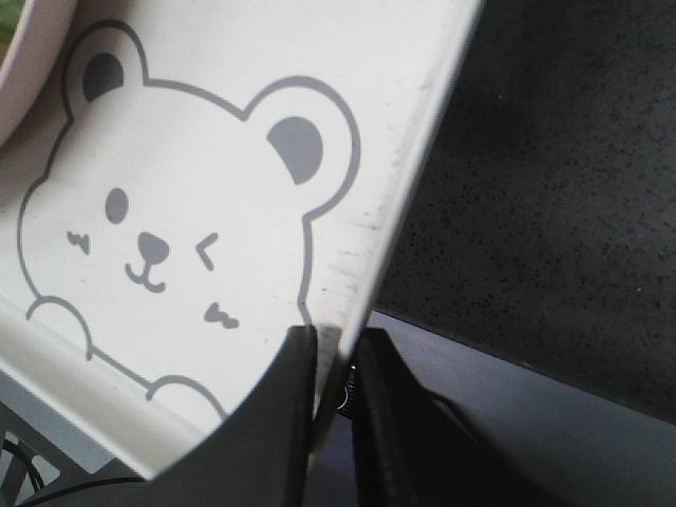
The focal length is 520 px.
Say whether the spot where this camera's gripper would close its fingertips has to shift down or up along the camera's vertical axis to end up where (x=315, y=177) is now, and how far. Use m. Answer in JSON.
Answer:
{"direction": "up", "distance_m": 0.043}

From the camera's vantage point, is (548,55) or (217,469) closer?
(217,469)

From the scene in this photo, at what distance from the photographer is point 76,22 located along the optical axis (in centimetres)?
14.8

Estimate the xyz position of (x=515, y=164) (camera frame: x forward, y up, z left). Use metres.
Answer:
(0.244, 0.033, -0.083)

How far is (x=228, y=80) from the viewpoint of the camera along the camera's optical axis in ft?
0.421

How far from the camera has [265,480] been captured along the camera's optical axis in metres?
0.062

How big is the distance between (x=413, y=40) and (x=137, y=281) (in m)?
0.095

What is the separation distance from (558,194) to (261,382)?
189 mm

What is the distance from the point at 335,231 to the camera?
0.119m

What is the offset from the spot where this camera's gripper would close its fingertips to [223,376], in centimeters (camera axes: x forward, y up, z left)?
(1.3, -0.6, 3.0)

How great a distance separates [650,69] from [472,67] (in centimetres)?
7.7

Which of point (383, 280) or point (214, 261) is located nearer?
point (214, 261)

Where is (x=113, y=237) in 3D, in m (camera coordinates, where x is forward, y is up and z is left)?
(0.146, -0.001, 0.063)

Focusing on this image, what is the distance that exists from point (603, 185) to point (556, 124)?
0.116 feet

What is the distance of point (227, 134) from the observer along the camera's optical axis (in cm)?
12.9

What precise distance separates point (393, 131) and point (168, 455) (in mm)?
99

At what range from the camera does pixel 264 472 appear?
6.4cm

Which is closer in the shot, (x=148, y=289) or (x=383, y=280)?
(x=148, y=289)

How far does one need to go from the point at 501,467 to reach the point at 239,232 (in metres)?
0.083

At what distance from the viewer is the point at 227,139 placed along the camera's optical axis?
0.129m

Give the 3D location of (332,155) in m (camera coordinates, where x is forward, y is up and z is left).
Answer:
(0.118, 0.018, 0.001)

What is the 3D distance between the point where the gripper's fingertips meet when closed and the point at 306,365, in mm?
25

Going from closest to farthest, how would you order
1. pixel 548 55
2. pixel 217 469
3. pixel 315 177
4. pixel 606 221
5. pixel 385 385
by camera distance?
pixel 217 469, pixel 385 385, pixel 315 177, pixel 606 221, pixel 548 55

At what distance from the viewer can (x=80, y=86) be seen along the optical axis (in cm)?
14.9

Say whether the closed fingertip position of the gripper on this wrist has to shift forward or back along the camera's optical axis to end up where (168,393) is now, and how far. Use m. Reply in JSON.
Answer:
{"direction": "forward", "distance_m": 0.020}

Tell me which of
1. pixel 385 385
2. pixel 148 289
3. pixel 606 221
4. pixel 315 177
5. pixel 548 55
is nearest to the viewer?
pixel 385 385

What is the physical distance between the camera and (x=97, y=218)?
0.148 meters
